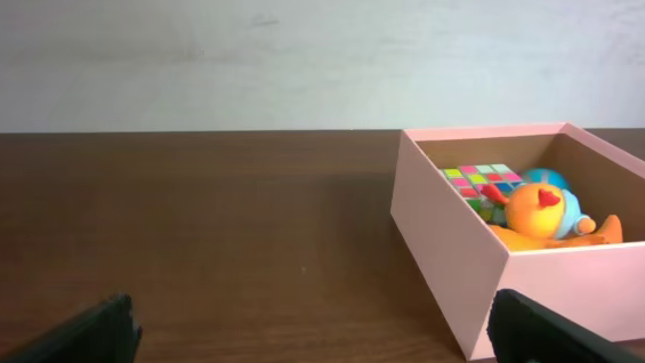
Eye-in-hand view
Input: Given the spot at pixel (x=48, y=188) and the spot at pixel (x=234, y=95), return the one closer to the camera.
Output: spot at pixel (x=48, y=188)
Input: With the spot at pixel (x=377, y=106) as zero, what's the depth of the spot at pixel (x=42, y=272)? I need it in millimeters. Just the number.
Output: -281
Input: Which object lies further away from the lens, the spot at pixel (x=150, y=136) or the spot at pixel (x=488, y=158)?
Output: spot at pixel (x=150, y=136)
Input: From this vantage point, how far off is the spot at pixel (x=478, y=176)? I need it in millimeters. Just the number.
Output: 386
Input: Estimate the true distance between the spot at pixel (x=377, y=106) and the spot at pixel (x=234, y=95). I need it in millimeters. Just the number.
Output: 235
